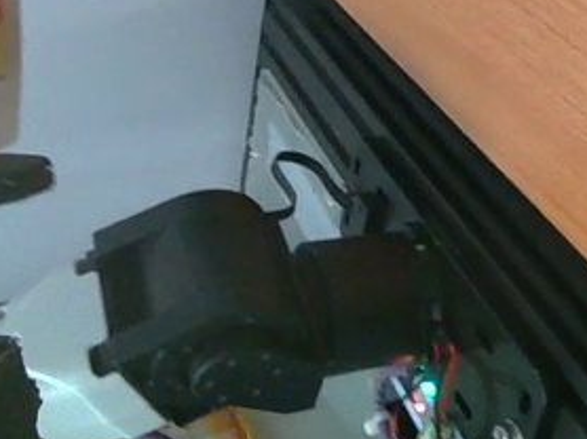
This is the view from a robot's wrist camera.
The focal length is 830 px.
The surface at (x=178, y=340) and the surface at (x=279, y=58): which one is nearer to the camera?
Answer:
surface at (x=178, y=340)
